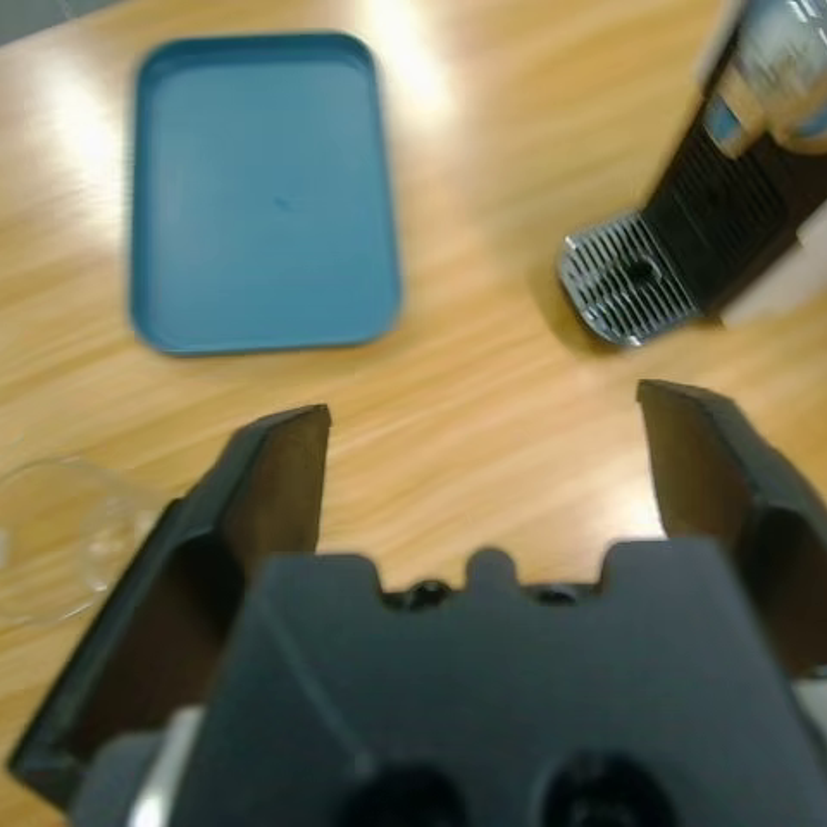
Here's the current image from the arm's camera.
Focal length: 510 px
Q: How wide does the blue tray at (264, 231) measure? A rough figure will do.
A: 166 mm.
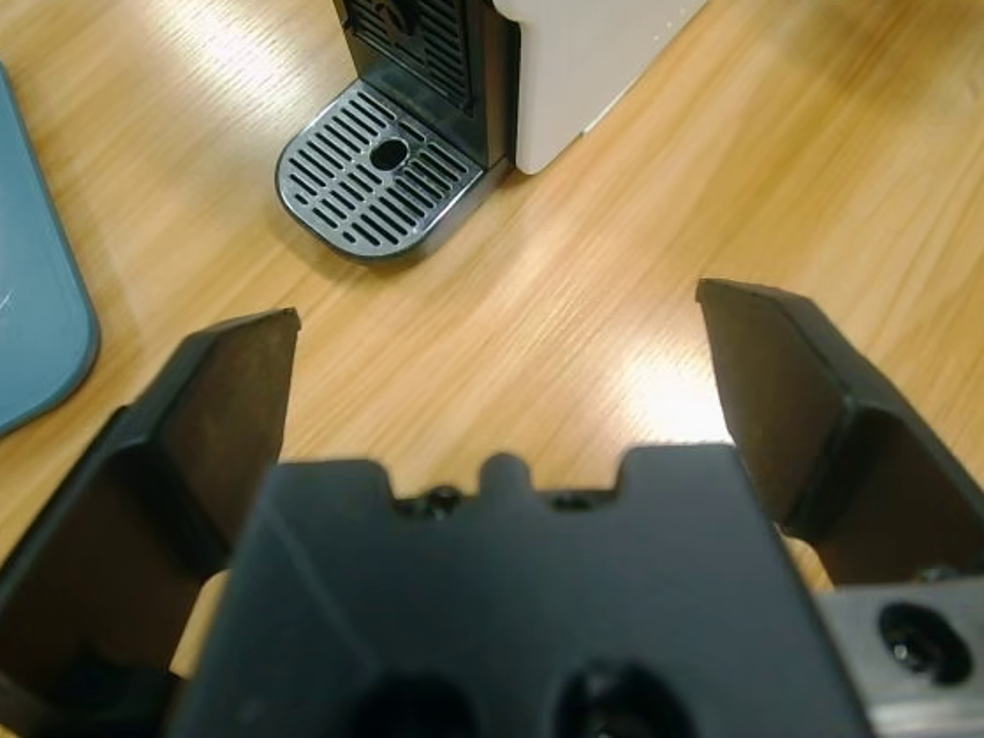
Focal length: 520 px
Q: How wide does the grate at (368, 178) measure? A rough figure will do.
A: 80 mm.
